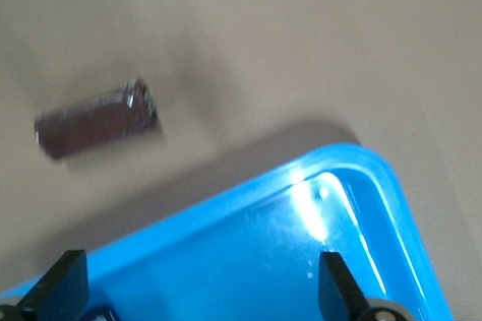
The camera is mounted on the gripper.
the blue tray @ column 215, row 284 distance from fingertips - 4 in.
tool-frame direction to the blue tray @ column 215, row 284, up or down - Down.
